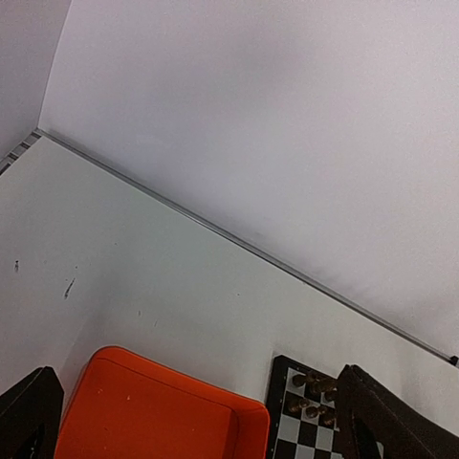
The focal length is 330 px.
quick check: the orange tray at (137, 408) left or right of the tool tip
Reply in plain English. From what I can see, left.
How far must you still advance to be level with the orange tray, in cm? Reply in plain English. It's 11.7 centimeters.
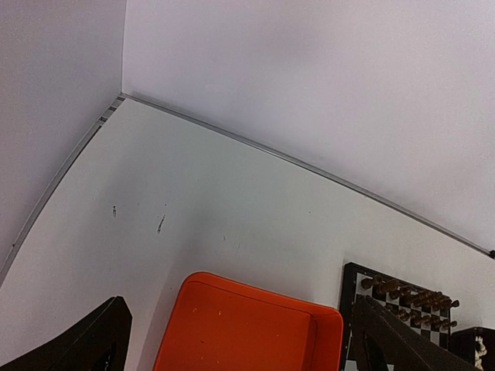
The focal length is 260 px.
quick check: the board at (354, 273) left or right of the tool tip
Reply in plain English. From what I can see, right.
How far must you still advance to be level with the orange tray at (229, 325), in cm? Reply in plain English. It's 11.4 centimeters.
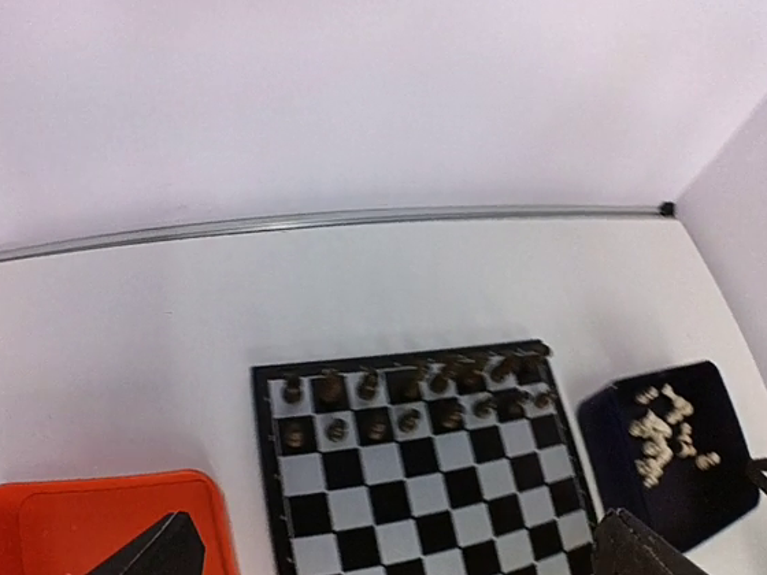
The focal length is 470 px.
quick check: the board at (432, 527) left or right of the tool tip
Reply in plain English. From what I can see, right.
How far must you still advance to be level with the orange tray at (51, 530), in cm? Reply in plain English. It's 10.6 centimeters.
